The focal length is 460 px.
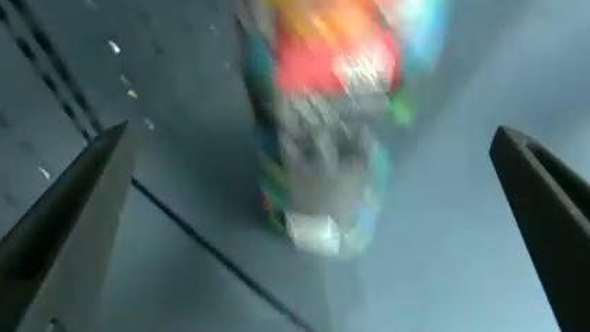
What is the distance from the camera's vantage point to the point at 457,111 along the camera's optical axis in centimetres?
33.4

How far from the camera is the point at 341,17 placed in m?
0.132

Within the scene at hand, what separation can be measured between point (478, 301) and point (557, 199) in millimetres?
182

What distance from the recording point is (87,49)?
25.5 centimetres

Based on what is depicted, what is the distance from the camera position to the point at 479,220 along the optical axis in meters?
0.288

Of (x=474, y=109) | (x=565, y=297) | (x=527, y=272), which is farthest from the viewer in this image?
(x=474, y=109)

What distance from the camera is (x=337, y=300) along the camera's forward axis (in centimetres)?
26.6

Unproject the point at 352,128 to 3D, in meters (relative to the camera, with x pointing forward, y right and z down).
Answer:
(0.178, 0.022, -0.014)

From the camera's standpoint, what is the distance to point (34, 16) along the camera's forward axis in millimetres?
220

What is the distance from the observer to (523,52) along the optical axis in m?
0.363

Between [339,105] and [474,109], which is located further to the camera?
[474,109]

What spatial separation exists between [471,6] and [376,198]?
0.206m

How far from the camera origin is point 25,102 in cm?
24.2

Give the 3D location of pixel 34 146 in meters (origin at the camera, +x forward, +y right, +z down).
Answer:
(0.262, -0.151, -0.011)

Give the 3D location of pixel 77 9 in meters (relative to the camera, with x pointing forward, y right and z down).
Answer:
(0.236, -0.114, -0.082)

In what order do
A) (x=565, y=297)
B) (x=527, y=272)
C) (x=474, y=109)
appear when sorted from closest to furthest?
(x=565, y=297) < (x=527, y=272) < (x=474, y=109)

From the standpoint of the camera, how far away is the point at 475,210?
0.958ft

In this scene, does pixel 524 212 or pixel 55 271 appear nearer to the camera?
pixel 55 271

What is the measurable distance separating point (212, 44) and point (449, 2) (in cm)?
20.9

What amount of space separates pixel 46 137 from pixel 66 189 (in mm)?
199

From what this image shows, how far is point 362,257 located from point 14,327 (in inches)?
9.04

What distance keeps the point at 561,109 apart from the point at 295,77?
10.14 inches

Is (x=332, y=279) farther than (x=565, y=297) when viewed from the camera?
Yes
